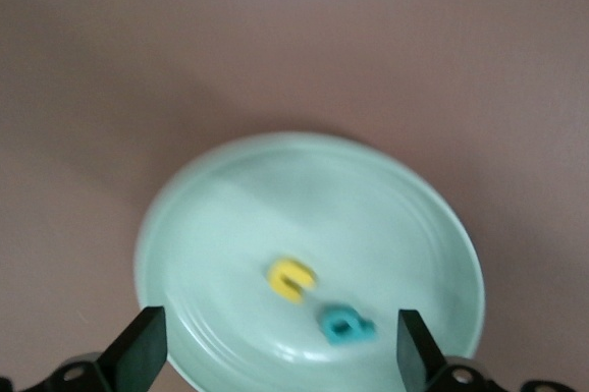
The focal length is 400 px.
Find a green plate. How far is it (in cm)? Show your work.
Location: (390, 205)
Opposite edges: (135, 275), (481, 275)
Size in pixels = 481 - 135 = 346 px
Real size ≈ 19.6 cm
Depth = focal length · real size / size in pixels = 400 · 19.6 / 346 = 22.7 cm
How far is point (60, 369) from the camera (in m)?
0.108
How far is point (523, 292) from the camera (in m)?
0.232
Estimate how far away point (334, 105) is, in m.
0.213
